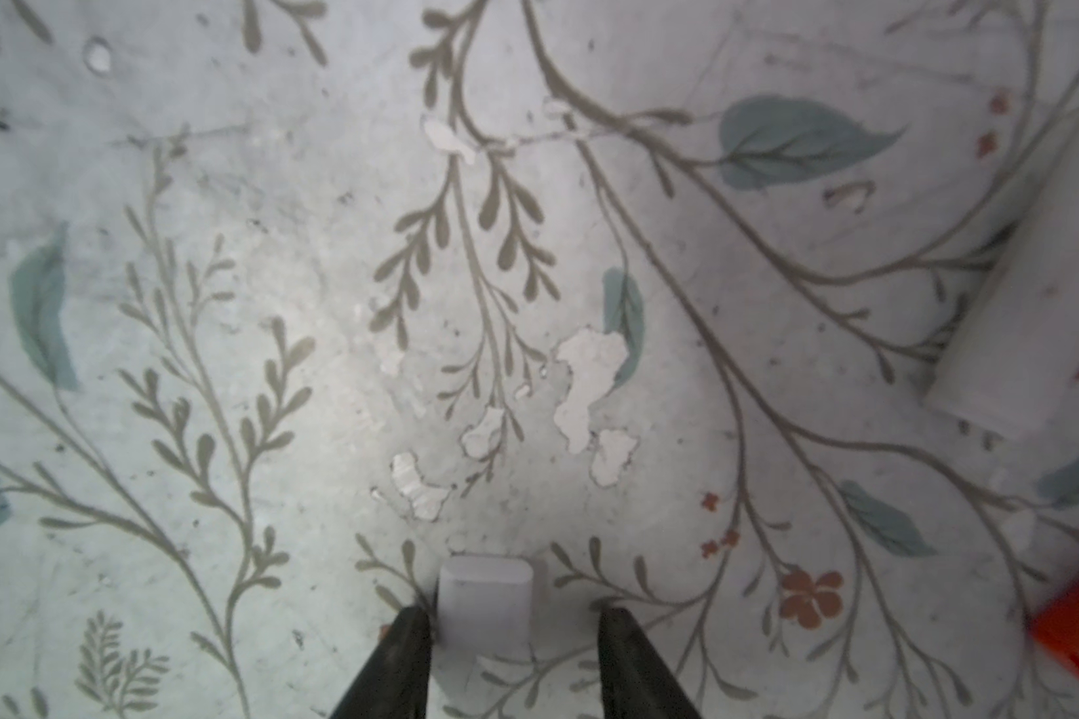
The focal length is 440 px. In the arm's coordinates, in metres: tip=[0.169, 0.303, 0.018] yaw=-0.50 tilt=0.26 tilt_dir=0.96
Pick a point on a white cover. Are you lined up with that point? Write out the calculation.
White cover: at (486, 602)
Spot straight below the gripper: (516, 636)
Gap right in the image ≈ -0.007 m
Gap up in the image ≈ 0.008 m
Image right, in the arm's axes = (cos(yaw), sin(yaw)) = (cos(-0.50), sin(-0.50)) = (0.878, -0.479)
Image up, in the arm's axes = (-sin(yaw), cos(yaw)) = (0.479, 0.878)
Move = gap right · image right + gap up · image up = -0.007 · (0.878, -0.479) + 0.008 · (0.479, 0.878) = (-0.002, 0.010) m
Goal = tip + move = (0.169, 0.303) + (-0.002, 0.010) = (0.167, 0.313) m
Distance to move = √((-0.002)² + 0.010²) = 0.010 m
Lined up (within 0.02 m)? 0.010 < 0.02, so yes
